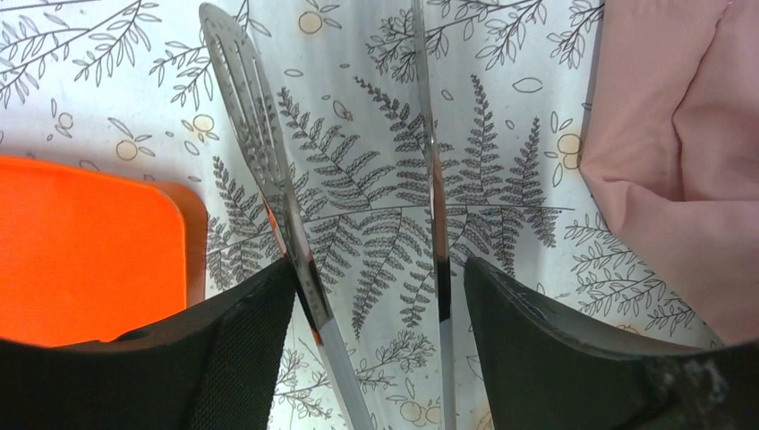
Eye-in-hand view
Given the gripper's current pointing direction, how far ahead of the fingertips is the orange tray at <104, 232>? Roughly 1.5 cm ahead of the tips.
Along the gripper's pointing direction, how far is the fingertip plane from the pink garment at <670, 151>? It's 2.3 cm.
Q: lateral offset of the pink garment at <670, 151> from the end effector's fingertips. It's 10.2 cm right.
Which side would I find the orange tray at <104, 232> on relative to my fingers, left or right? That's left.
